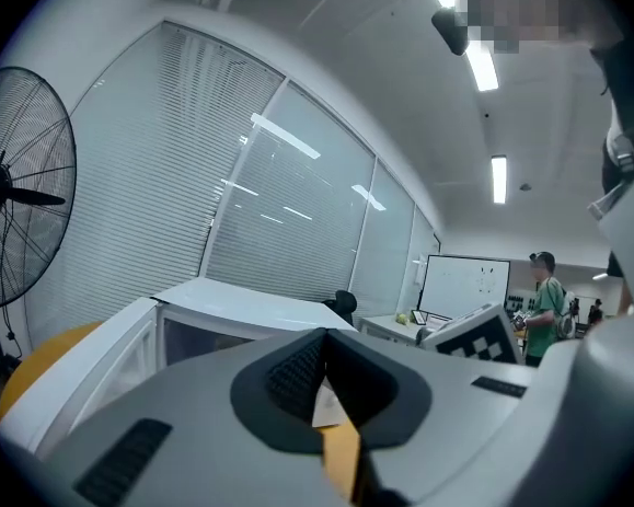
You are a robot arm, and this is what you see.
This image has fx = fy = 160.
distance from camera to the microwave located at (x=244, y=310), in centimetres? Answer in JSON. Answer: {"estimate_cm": 32.4}
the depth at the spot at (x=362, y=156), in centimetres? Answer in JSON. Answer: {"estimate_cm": 139.0}
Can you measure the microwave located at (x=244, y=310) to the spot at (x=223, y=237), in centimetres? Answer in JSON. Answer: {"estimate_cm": 60.3}
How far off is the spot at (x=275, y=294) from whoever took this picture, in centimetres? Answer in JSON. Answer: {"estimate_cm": 99.0}
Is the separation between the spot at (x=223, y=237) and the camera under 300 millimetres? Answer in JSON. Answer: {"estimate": false}
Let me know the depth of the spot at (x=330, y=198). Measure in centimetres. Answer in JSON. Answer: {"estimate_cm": 118.6}
